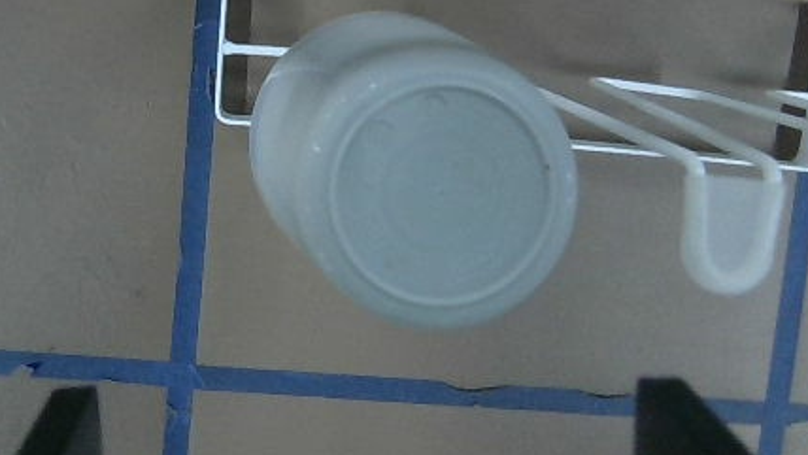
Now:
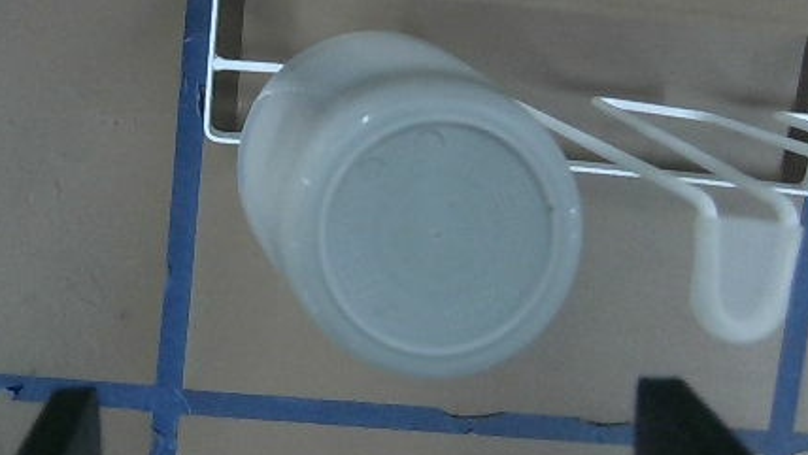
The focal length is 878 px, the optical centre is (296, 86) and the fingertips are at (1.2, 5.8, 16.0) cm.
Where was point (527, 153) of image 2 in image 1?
[526, 116]
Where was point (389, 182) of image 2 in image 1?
[396, 143]
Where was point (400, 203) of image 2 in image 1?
[406, 165]
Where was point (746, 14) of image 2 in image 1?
out of view
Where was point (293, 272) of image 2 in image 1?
[307, 235]
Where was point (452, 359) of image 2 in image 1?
[456, 309]
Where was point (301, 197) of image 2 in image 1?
[312, 163]
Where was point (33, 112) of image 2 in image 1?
[49, 97]
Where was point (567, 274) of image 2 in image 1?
[563, 232]
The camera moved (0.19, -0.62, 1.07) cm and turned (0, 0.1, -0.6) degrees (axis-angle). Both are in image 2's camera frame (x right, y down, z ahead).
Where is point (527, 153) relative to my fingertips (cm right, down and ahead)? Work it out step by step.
Same point in image 1: (526, 116)
Lens distortion: small
With the camera's turn undone = (526, 116) rotated by (0, -0.1, 0.6) degrees = (524, 118)
Shift in y = 118 - 153 = -35 px
Pixels from centre = 118 - 86 = 32 px
Depth = (focal length · move down - pixels from centre · move ahead) / shift = (878 · (-0.62) - 32 · 1.07) / (-35) = (-544.36 - 34.24) / (-35) = -578.6 / (-35) = 16.5 cm
Right of the camera = (x - centre x) · depth / focal length = (527 - 296) · 16.5 / 878 = 4.3 cm
Down from the camera = (y - centre y) · depth / focal length = (153 - 86) · 16.5 / 878 = 1.3 cm
From the fingertips = (right, down, depth) - fingertips = (4.3, 1.3, 16.5) - (1.2, 5.8, 16.0) = (3.1, -4.5, 0.5) cm
If I closed now, would that point be between the fingertips? no
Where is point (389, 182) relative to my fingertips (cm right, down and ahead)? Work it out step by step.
Same point in image 1: (396, 143)
Lens distortion: small
With the camera's turn undone = (396, 143) rotated by (0, -0.1, 0.6) degrees = (394, 144)
Shift in y = 144 - 182 = -38 px
Pixels from centre = 144 - 86 = 58 px
Depth = (focal length · move down - pixels from centre · move ahead) / shift = (878 · (-0.62) - 58 · 1.07) / (-38) = (-544.36 - 62.06) / (-38) = -606.42 / (-38) = 16.0 cm
Right of the camera = (x - centre x) · depth / focal length = (389 - 296) · 16.0 / 878 = 1.7 cm
Down from the camera = (y - centre y) · depth / focal length = (182 - 86) · 16.0 / 878 = 1.7 cm
From the fingertips = (right, down, depth) - fingertips = (1.7, 1.7, 16.0) - (1.2, 5.8, 16.0) = (0.5, -4.1, 0.0) cm
If I closed now, would that point be between the fingertips? no
